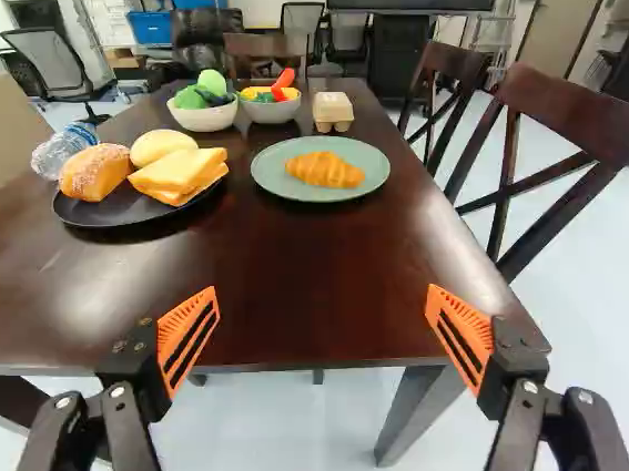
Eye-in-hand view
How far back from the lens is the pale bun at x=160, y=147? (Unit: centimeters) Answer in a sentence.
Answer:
The range from the camera to the pale bun at x=160, y=147 is 46.2cm.
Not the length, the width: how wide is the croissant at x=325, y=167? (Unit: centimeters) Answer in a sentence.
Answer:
The real-world width of the croissant at x=325, y=167 is close to 6.0cm.
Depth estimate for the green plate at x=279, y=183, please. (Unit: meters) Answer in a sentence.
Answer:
The green plate at x=279, y=183 has a depth from the camera of 0.453m.
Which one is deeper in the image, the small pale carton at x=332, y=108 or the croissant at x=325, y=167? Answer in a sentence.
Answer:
From the camera's viewpoint, the farther of the croissant at x=325, y=167 and the small pale carton at x=332, y=108 is the small pale carton.
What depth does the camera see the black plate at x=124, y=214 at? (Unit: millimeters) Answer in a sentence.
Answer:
The distance from the camera to the black plate at x=124, y=214 is 392mm.
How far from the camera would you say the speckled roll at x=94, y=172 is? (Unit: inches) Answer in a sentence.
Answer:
From the lens, the speckled roll at x=94, y=172 is about 15.8in away.
